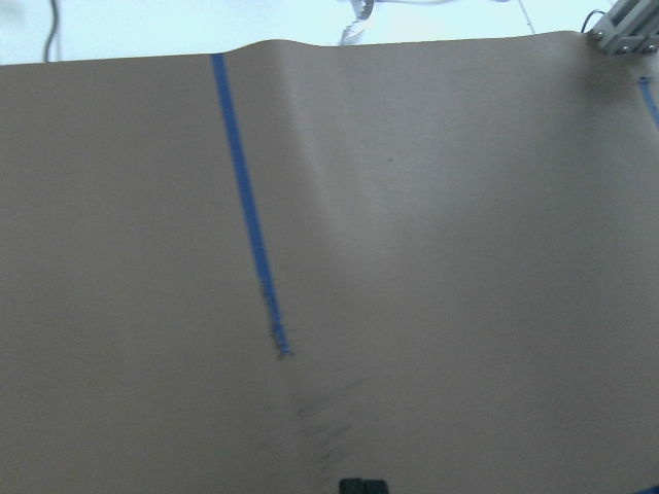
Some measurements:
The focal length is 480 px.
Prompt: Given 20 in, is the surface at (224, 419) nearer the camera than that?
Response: yes

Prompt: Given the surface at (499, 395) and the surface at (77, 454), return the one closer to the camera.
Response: the surface at (77, 454)

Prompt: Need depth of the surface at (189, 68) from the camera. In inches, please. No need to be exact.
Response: about 15 in

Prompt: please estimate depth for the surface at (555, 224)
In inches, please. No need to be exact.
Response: about 16 in

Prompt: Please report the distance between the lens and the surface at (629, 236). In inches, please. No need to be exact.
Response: about 16 in

